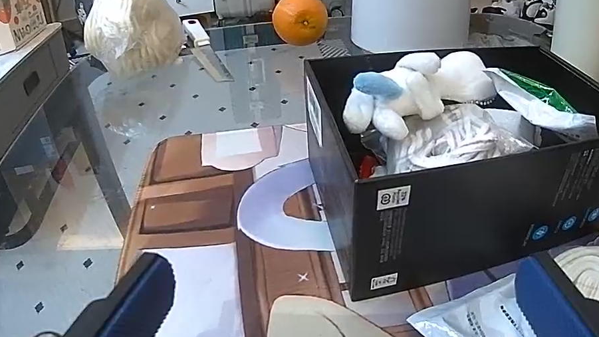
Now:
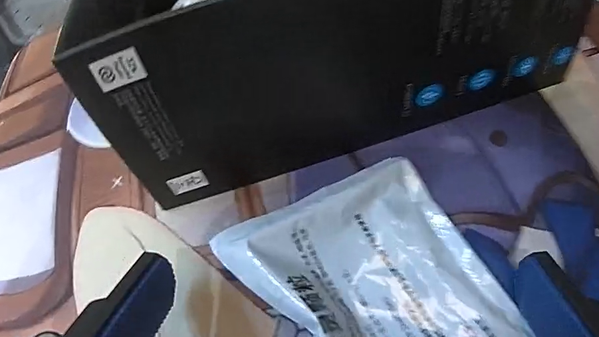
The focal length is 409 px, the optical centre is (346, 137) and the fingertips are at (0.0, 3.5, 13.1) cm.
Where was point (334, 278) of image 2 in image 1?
out of view
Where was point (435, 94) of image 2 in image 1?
[543, 232]
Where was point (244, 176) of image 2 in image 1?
[415, 281]
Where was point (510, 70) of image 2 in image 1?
[585, 217]
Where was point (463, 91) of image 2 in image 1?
[558, 230]
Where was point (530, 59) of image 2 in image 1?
[597, 209]
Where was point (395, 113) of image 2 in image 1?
[519, 244]
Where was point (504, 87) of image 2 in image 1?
[580, 228]
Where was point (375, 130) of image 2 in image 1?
[505, 254]
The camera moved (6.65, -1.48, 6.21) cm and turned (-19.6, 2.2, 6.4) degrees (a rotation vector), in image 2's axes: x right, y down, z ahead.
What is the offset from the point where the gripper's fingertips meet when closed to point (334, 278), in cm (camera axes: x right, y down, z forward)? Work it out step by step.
Same point in image 1: out of view, so can't triangulate
Estimated depth: about 11.4 cm
Right of the camera: about -0.4 cm
Down from the camera: about 4.1 cm
From the fingertips = (right, down, depth) - fingertips = (-0.4, 4.1, 11.4) - (0.0, 3.5, 13.1) = (-0.4, 0.6, -1.7) cm
Is that point where the fingertips would close? yes
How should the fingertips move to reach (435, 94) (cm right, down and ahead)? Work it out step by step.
Same point in image 1: (543, 232)
Lens distortion: too large to triangulate
Estimated depth: about 13.9 cm
Right of the camera = (x - centre x) * depth / focal length = (435 - 346) * 13.9 / 409 = 3.0 cm
Down from the camera = (y - centre y) * depth / focal length = (94 - 137) * 13.9 / 409 = -1.5 cm
From the fingertips = (right, down, depth) - fingertips = (3.0, -1.5, 13.9) - (0.0, 3.5, 13.1) = (3.0, -5.0, 0.8) cm
Is that point where the fingertips would close? no
